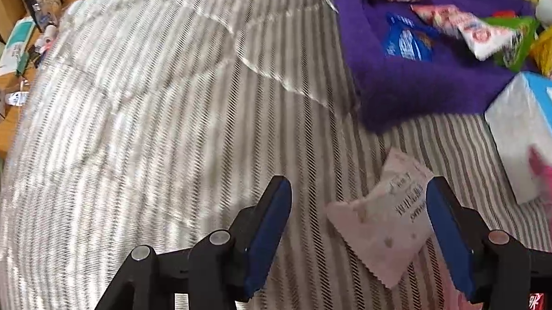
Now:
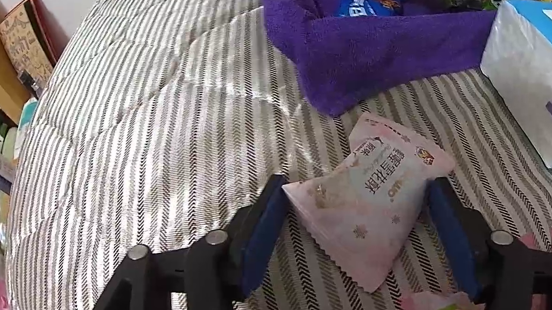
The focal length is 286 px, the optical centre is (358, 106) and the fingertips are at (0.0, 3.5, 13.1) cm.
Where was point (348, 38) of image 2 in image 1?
[407, 77]
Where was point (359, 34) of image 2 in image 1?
[415, 76]
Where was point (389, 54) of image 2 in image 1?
[428, 96]
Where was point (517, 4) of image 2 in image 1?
[529, 79]
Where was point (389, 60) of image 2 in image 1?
[427, 100]
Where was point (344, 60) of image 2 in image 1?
[402, 93]
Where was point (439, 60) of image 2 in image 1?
[458, 104]
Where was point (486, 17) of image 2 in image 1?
[502, 80]
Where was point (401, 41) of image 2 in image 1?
[442, 87]
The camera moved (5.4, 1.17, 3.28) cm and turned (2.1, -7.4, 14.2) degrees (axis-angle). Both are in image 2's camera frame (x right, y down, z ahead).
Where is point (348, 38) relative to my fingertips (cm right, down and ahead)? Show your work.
Match in image 1: (407, 77)
Lens distortion: small
Corrected for the turn = (407, 77) rotated by (-2.1, 7.4, -14.2) degrees = (438, 71)
Disparity in x = 438 - 348 = 90 px
Pixels from centre = 438 - 358 = 80 px
Depth = (focal length * move right - pixels from centre * move ahead) / disparity = (286 * 5.4 - 80 * 3.28) / 90 = (1544.4 - 262.4) / 90 = 1282 / 90 = 14.2 cm
Right of the camera = (x - centre x) * depth / focal length = (348 - 358) * 14.2 / 286 = -0.5 cm
Down from the camera = (y - centre y) * depth / focal length = (38 - 106) * 14.2 / 286 = -3.4 cm
Offset = (right, down, depth) - fingertips = (-0.5, -3.4, 14.2) - (0.0, 3.5, 13.1) = (-0.5, -6.9, 1.1) cm
Would closing now pinch that exact spot? no
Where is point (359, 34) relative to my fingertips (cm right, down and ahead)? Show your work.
Match in image 1: (415, 76)
Lens distortion: small
Corrected for the turn = (415, 76) rotated by (-2.1, 7.4, -14.2) degrees = (446, 68)
Disparity in x = 446 - 359 = 87 px
Pixels from centre = 446 - 358 = 88 px
Depth = (focal length * move right - pixels from centre * move ahead) / disparity = (286 * 5.4 - 88 * 3.28) / 87 = (1544.4 - 288.64) / 87 = 1255.76 / 87 = 14.4 cm
Right of the camera = (x - centre x) * depth / focal length = (359 - 358) * 14.4 / 286 = 0.1 cm
Down from the camera = (y - centre y) * depth / focal length = (34 - 106) * 14.4 / 286 = -3.6 cm
Offset = (right, down, depth) - fingertips = (0.1, -3.6, 14.4) - (0.0, 3.5, 13.1) = (0.1, -7.1, 1.3) cm
Would closing now pinch that exact spot? no
